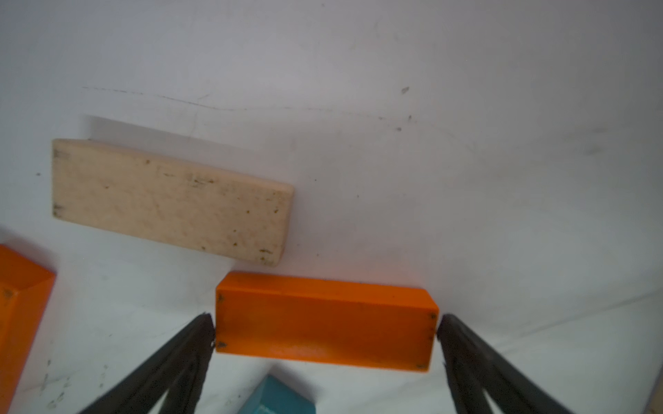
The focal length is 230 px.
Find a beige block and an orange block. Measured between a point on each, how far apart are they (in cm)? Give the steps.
Beige block: at (123, 190), depth: about 8.6 cm
Orange block: at (281, 316), depth: about 9.3 cm
Offset in the image plane: about 7.5 cm
Depth offset = 9.3 - 8.6 = 0.7 cm
Distance = sqrt(offset in the image plane^2 + depth offset^2) = sqrt(7.5^2 + 0.7^2) = 7.5 cm
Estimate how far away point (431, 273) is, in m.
0.10
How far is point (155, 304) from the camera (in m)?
0.11
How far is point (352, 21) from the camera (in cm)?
8.7
